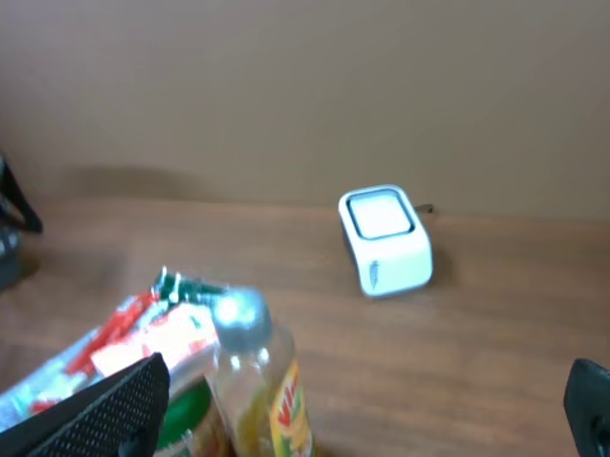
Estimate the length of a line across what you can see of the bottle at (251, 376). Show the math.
Actual span: about 5.0 cm
Opposite edges: (212, 384), (297, 367)
Apparent span = sqrt((297 - 212)^2 + (384 - 367)^2) = 87 px
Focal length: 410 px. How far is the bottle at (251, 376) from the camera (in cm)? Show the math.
Distance from the camera = focal length * actual span / apparent span = 410 * 5.0 / 87 = 23.6 cm
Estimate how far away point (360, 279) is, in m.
0.487
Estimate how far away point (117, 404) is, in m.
0.076
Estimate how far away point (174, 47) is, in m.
0.662
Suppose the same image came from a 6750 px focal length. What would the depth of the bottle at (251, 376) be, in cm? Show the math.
Distance from the camera = focal length * actual span / apparent span = 6750 * 5.0 / 87 = 387.9 cm
